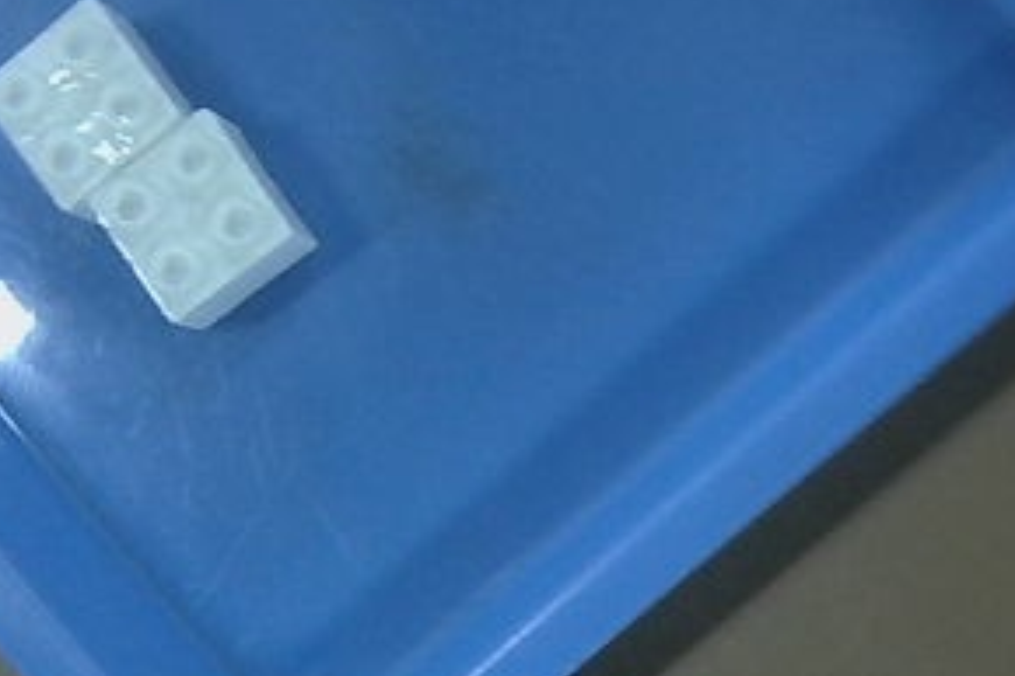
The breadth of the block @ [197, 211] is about 3.3 cm.
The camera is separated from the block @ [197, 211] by 33.2 cm.
